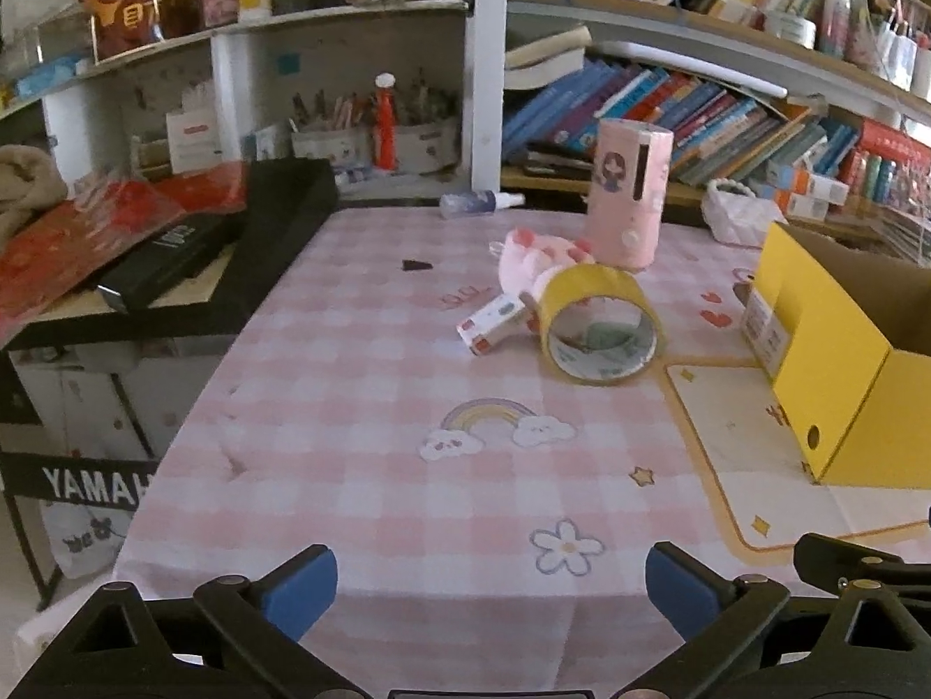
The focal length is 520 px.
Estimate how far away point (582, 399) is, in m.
0.379
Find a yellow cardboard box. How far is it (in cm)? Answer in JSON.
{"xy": [896, 381], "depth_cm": 25.7}
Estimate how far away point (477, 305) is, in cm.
47.7
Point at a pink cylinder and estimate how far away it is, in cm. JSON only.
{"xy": [632, 151], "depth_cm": 46.9}
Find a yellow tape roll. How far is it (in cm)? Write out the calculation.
Pixel: (601, 331)
Endpoints: (563, 269), (625, 380)
Size in pixels = sqrt((625 - 563)^2 + (380 - 269)^2) = 127 px
True size: about 9.6 cm
Depth = focal length * true size / size in pixels = 520 * 9.6 / 127 = 39.3 cm
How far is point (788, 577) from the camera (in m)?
0.266
